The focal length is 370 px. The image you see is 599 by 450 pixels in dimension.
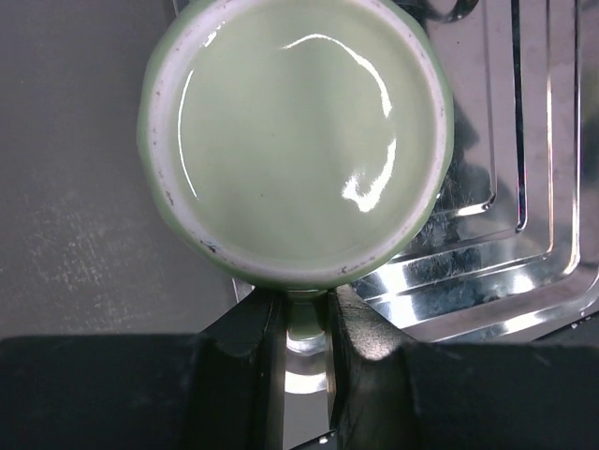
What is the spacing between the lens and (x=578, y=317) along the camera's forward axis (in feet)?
0.888

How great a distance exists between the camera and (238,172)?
0.289 ft

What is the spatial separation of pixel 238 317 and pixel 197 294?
0.125m

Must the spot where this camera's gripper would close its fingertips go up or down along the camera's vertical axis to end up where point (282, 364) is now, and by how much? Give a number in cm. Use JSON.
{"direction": "down", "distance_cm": 1.8}

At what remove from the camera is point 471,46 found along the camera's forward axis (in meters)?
0.214

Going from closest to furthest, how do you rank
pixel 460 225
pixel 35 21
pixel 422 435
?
pixel 422 435 → pixel 35 21 → pixel 460 225

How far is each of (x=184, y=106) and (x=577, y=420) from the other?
0.278 ft

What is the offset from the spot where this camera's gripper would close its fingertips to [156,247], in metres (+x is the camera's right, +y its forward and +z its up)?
(-0.081, 0.047, 0.008)

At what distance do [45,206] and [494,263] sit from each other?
0.880 ft

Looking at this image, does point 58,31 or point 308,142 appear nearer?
point 308,142

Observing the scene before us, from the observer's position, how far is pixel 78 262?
189 mm

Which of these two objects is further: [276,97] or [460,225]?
[460,225]

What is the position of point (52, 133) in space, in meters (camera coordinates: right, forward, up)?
(-0.123, 0.176, 0.045)

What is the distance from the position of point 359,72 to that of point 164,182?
0.172 feet

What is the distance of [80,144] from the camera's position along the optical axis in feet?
0.590

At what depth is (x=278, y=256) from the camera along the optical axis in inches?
3.66

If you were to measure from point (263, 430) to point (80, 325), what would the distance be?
0.169 m

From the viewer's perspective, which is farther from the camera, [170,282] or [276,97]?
[170,282]

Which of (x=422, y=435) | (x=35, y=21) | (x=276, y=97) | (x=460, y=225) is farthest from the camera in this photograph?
(x=460, y=225)

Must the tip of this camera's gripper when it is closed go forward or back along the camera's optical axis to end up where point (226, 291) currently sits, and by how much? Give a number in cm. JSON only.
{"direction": "forward", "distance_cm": 6.0}

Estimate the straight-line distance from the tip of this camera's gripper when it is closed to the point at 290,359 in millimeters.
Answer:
96

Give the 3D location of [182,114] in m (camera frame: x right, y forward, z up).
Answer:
(-0.028, 0.083, 0.025)

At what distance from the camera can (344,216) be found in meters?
0.093

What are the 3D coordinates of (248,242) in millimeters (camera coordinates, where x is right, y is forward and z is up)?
(-14, 91, -4)

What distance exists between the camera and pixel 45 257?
0.186 metres

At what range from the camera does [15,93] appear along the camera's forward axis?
0.170m

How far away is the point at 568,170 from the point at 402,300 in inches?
5.65
